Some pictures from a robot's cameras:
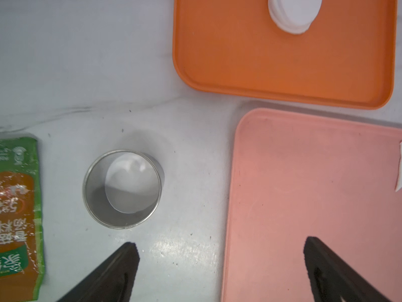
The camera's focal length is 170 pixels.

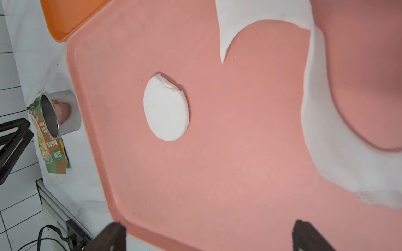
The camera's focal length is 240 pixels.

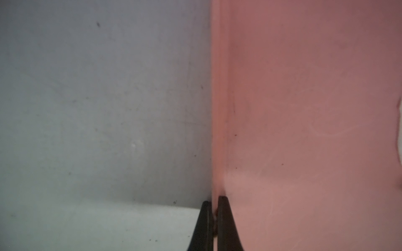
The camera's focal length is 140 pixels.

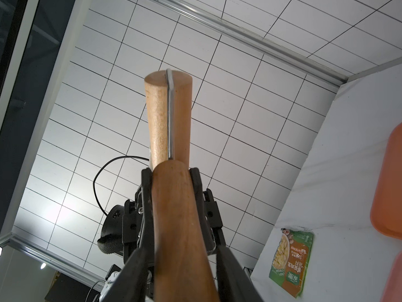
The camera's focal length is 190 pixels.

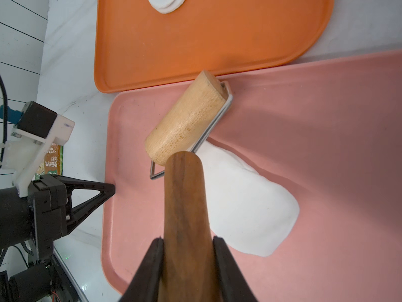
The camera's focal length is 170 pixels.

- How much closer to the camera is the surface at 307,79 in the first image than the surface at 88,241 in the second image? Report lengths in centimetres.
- 28.0 cm.
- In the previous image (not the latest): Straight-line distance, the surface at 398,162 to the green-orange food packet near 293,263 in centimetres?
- Approx. 33.5 cm.
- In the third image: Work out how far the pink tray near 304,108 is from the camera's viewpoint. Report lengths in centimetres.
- Approx. 7.8 cm.
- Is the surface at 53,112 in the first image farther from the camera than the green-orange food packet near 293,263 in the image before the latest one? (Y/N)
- N.
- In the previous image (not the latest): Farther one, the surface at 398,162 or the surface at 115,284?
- The surface at 398,162.
